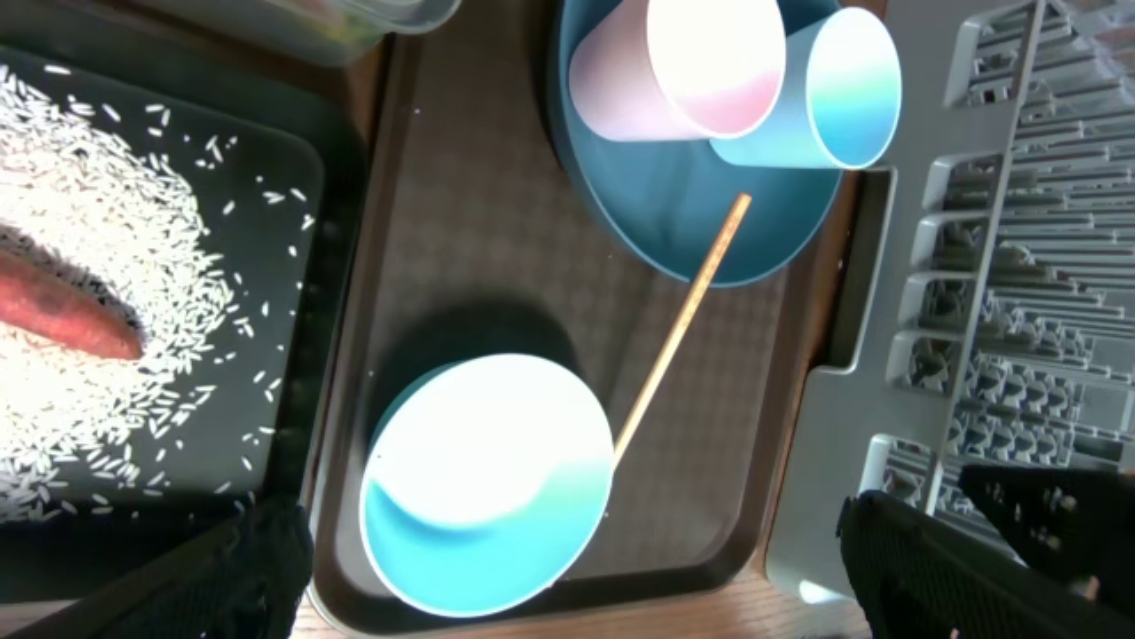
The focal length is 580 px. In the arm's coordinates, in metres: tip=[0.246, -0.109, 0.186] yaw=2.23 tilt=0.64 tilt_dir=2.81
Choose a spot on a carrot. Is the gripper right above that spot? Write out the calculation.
Carrot: pixel (48, 309)
Spot straight below the gripper: (346, 352)
Gap right in the image ≈ -0.096 m
Gap up in the image ≈ 0.025 m
Image right, in the arm's axes = (cos(yaw), sin(yaw)) = (cos(2.23), sin(2.23)) = (-0.612, 0.790)
Image up, in the arm's axes = (-sin(yaw), cos(yaw)) = (-0.790, -0.612)
Move = gap right × image right + gap up × image up = -0.096 × (-0.612, 0.790) + 0.025 × (-0.790, -0.612) = (0.039, -0.091) m
Target = tip + move = (0.246, -0.109) + (0.039, -0.091) = (0.285, -0.200) m
Distance to move = √(0.039² + (-0.091)²) = 0.099 m
Lined up (within 0.02 m)? 0.099 ≥ 0.02, so no
